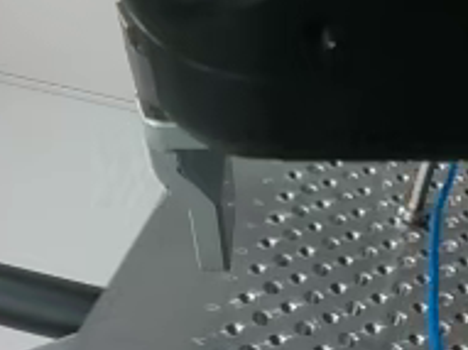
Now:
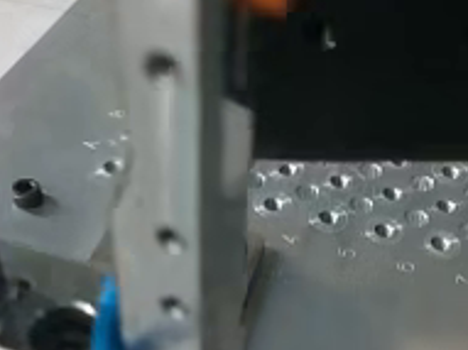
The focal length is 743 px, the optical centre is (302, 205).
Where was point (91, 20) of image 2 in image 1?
[180, 209]
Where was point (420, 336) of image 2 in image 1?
out of view
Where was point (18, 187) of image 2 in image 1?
out of view
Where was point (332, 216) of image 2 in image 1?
out of view
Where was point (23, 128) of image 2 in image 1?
[139, 326]
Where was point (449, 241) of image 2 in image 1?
out of view
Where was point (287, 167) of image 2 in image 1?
out of view
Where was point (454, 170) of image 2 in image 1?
out of view
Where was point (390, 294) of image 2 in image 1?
out of view
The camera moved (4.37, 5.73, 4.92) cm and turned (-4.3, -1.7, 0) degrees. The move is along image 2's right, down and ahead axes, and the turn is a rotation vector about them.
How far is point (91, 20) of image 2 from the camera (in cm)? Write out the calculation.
In image 1: (180, 209)
Lens distortion: small
Without the rotation = (180, 209) rotated by (4.3, 1.7, 0) degrees = (202, 153)
Disparity in y = 153 - 20 = 133 px
Pixels from centre = 153 - 205 = -52 px
Depth = (focal length * move down - pixels from centre * move ahead) / disparity = (743 * 5.73 - (-52) * 4.92) / 133 = (4257.39 - (-255.84)) / 133 = 4513.23 / 133 = 33.9 cm
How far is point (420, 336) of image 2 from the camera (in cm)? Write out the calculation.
In image 1: out of view, so can't triangulate
Estimated depth ≈ 22.9 cm
